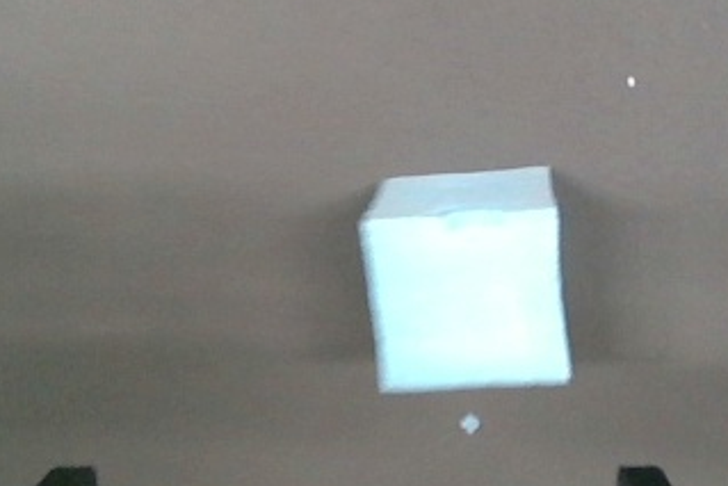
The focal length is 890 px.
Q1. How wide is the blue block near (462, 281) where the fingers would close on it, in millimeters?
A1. 64 millimeters

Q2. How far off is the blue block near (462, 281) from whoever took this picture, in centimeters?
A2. 28.8 centimeters

